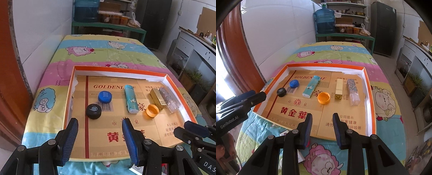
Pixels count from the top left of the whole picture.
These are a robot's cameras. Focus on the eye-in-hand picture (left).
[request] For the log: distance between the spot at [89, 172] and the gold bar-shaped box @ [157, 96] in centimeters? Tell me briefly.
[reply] Around 23.2cm, point to point.
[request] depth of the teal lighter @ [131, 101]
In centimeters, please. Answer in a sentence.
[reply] It's roughly 23.9cm from the lens.
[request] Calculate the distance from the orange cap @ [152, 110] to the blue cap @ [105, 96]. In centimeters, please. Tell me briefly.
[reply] 11.4cm
